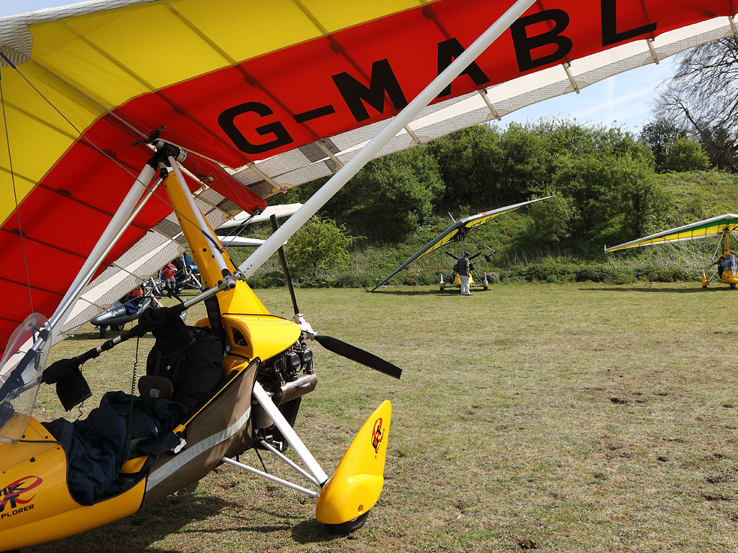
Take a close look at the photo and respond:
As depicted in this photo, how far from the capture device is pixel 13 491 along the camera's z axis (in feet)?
9.44

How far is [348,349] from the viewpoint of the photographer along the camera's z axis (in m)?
4.07

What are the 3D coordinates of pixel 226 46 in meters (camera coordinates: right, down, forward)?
(-0.83, -1.37, 3.34)

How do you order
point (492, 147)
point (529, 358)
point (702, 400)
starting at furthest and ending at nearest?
point (492, 147) > point (529, 358) > point (702, 400)

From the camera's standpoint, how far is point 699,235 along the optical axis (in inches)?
787

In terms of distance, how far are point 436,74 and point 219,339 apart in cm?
241

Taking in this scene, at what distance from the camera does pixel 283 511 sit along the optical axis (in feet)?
12.9

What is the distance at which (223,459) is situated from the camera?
3.56m

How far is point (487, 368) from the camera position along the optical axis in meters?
7.85

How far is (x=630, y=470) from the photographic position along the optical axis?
4036 millimetres

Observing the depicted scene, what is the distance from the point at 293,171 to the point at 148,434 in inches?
117

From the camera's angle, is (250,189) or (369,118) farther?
(250,189)

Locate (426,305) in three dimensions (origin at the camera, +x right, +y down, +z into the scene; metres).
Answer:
(1.75, 0.85, 16.54)

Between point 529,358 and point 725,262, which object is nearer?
point 529,358

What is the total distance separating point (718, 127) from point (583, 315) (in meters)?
35.5

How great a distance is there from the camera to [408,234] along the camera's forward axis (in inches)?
1352

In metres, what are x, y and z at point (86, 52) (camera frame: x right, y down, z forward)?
(-1.56, -1.26, 3.24)

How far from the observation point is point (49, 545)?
12.1 feet

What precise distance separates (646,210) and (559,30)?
960 inches

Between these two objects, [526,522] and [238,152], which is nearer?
[526,522]

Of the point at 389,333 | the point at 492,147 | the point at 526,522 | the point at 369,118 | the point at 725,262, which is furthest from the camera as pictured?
the point at 492,147

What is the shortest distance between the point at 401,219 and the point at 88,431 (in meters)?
31.8

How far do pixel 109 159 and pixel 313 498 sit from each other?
285cm
